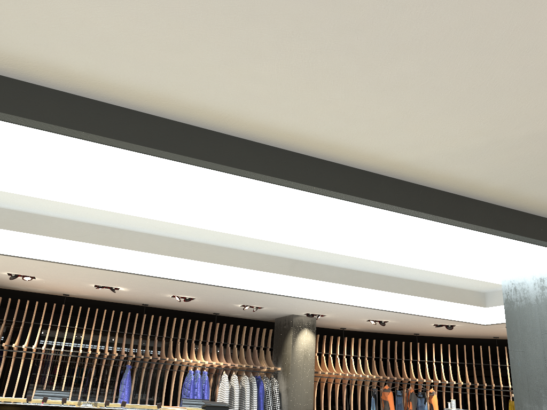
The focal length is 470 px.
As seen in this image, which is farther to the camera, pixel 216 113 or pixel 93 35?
pixel 216 113

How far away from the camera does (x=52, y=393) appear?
6.93 metres

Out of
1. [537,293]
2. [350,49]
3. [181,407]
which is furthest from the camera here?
[181,407]

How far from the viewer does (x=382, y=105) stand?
2864 mm

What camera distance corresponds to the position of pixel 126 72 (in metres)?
2.73

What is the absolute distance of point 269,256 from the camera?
6.32m

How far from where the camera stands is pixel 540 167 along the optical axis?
3.46 metres

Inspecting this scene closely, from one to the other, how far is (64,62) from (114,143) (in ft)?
1.91

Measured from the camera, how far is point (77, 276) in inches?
348

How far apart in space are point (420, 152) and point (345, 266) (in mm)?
3492

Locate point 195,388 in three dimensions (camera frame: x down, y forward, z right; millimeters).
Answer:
(4226, 10446, -1714)

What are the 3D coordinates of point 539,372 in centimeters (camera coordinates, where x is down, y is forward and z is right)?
(184, 495, 278)

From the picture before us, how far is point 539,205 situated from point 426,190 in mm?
1099

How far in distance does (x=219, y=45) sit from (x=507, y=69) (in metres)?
1.50

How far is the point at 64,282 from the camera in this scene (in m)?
9.50

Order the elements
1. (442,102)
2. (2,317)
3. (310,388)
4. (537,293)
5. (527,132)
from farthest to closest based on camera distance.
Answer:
(2,317) > (310,388) > (537,293) > (527,132) > (442,102)

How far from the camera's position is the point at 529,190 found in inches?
152

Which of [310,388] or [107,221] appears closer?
[107,221]

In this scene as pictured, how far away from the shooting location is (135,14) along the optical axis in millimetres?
2282

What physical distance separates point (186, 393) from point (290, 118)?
9.08 meters

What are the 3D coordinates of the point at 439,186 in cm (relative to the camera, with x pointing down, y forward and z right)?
(-8, 390, 137)

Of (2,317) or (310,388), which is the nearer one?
(310,388)

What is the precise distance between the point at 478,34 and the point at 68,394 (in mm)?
7216
